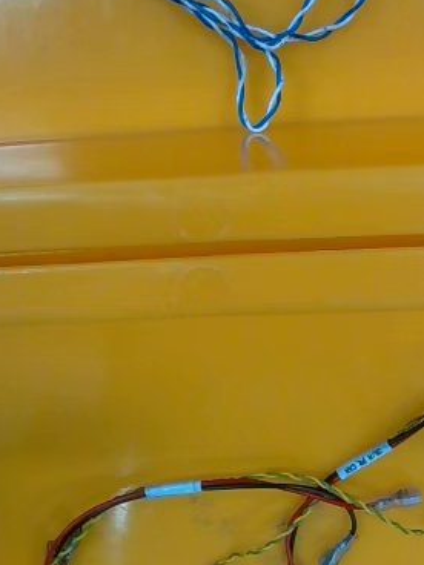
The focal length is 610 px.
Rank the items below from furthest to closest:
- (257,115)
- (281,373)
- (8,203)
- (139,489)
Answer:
(139,489), (281,373), (257,115), (8,203)

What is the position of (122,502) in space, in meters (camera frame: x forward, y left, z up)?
(0.244, 0.037, -0.091)

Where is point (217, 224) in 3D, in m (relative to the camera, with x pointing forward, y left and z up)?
(0.138, -0.001, 0.013)

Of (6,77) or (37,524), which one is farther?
(37,524)

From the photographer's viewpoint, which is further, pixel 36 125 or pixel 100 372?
pixel 100 372

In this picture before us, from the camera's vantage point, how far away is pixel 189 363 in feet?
0.722

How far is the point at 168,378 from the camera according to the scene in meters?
0.223

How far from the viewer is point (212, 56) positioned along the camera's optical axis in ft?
0.609

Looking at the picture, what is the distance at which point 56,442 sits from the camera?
24.0cm

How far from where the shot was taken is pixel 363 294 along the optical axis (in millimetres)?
139

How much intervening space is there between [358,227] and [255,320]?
0.082 metres

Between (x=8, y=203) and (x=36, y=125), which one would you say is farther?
(x=36, y=125)

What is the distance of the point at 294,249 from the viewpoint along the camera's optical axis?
0.459 ft

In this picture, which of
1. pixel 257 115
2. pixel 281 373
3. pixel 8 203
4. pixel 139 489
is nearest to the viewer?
pixel 8 203

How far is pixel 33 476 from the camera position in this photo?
247 mm

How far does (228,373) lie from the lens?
0.219 metres

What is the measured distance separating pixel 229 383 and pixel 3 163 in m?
0.105

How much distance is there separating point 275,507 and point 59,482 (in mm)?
89

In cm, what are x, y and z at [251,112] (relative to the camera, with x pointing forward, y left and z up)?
(18.8, -1.2, 5.1)

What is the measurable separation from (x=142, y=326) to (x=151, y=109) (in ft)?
0.240

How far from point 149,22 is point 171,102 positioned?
2.2cm

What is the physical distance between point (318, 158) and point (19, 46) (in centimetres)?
10.4

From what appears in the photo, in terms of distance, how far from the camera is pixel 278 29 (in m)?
0.181
